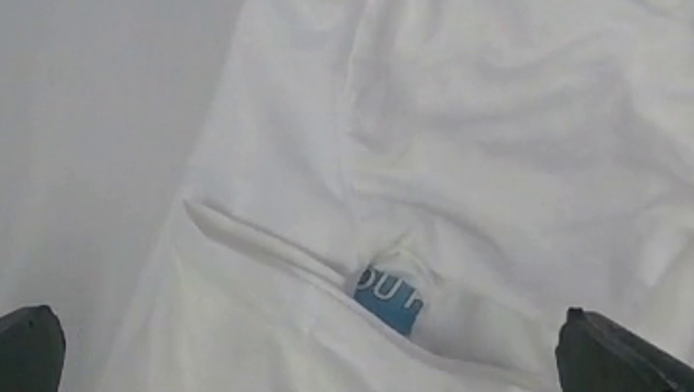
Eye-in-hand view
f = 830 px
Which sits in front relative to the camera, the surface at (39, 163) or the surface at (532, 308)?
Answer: The surface at (532, 308)
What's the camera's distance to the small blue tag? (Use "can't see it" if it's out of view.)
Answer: 363 mm
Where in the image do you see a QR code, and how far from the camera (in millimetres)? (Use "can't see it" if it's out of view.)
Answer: can't see it
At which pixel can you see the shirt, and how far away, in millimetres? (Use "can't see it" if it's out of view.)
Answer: (490, 101), 378 mm
